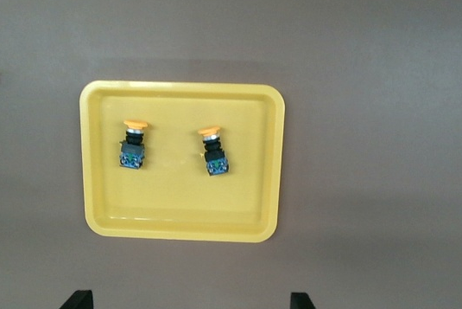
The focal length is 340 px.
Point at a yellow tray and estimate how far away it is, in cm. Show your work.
Position in the image: (168, 199)
Edges: (83, 158), (280, 164)
Size in the image = sqrt((280 - 83)^2 + (164 - 158)^2) = 197 px
Actual size ≈ 33.1 cm
Depth = focal length * actual size / size in the image = 340 * 33.1 / 197 = 57.1 cm
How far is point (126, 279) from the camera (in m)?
0.634
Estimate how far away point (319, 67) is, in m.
0.546
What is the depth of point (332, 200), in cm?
58.8
